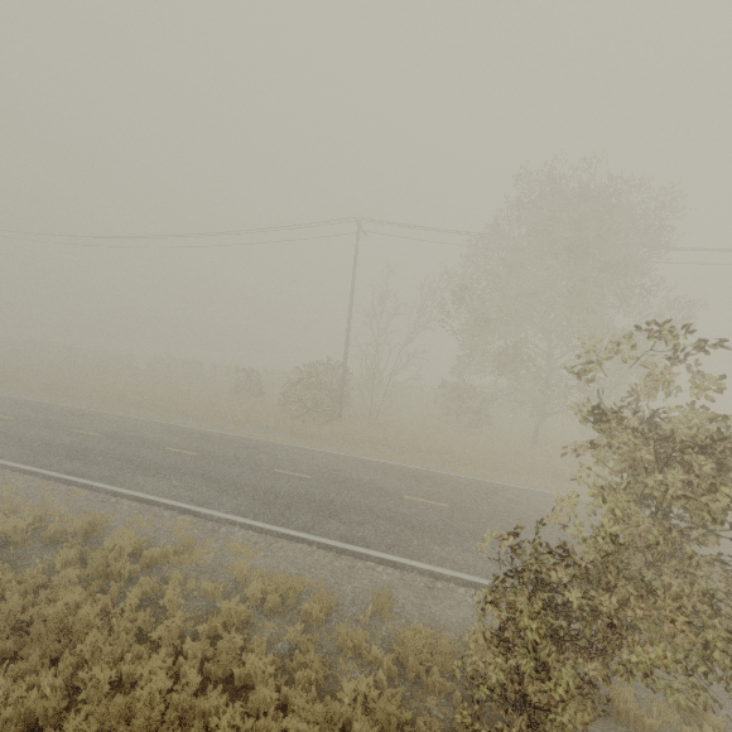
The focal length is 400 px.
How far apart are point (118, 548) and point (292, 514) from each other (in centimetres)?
455

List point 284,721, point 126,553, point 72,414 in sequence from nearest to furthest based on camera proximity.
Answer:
point 284,721
point 126,553
point 72,414

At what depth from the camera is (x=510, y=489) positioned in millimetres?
15836

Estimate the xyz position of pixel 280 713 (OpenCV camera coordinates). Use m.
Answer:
(-1.29, 5.26, 6.06)

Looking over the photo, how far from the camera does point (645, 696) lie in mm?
7148

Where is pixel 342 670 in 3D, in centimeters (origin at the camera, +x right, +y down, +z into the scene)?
(-41, 534, 704)

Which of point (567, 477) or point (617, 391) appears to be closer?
point (567, 477)

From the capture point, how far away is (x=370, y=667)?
716cm

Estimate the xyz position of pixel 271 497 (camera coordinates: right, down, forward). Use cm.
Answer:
(-304, 427, 1292)

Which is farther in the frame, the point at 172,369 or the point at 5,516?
the point at 172,369

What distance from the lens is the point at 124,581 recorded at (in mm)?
8693

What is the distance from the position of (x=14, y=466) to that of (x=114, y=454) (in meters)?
2.95

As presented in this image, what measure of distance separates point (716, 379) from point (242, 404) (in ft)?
79.0

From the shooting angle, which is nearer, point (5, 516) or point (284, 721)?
point (284, 721)

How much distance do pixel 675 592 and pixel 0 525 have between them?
43.2ft

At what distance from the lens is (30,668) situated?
641cm

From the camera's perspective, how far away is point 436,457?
19.6m

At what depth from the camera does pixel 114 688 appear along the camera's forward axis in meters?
6.42

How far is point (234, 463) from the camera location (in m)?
15.4

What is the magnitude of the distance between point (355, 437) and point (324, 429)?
195 cm

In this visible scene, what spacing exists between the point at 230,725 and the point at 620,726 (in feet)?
19.9

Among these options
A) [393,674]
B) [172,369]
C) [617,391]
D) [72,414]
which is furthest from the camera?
[172,369]
